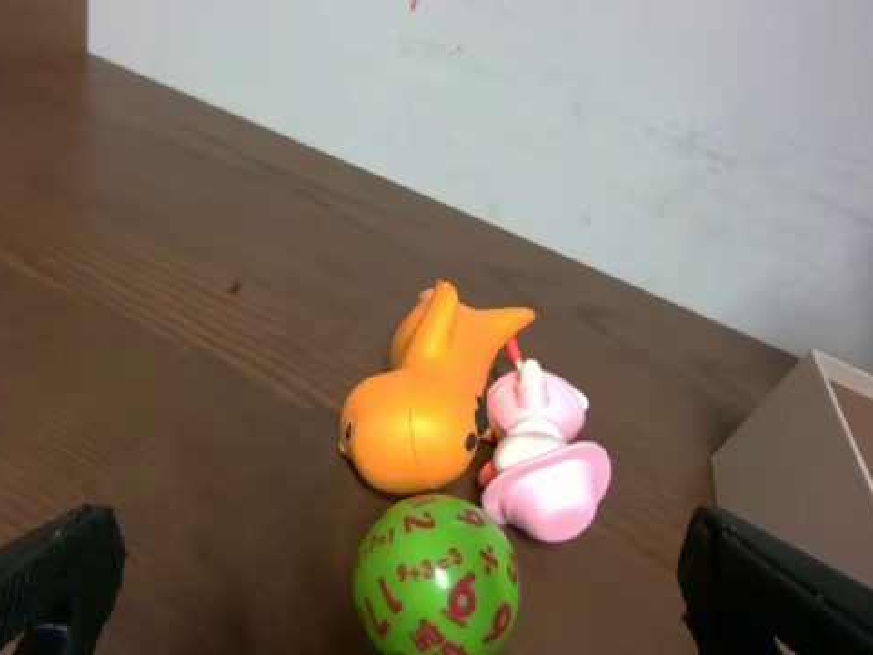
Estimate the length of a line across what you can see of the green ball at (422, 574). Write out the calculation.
True size ≈ 6.3 cm
Endpoints: (353, 574), (517, 574)
Apparent size = 517 - 353 = 164 px
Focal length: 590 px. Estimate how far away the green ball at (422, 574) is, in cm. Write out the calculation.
Distance = focal length × true size / apparent size = 590 × 6.3 / 164 = 22.7 cm
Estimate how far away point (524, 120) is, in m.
0.558
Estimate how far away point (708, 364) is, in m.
0.521
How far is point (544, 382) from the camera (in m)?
0.327
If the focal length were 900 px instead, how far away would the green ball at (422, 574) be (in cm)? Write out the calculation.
Distance = focal length × true size / apparent size = 900 × 6.3 / 164 = 34.6 cm
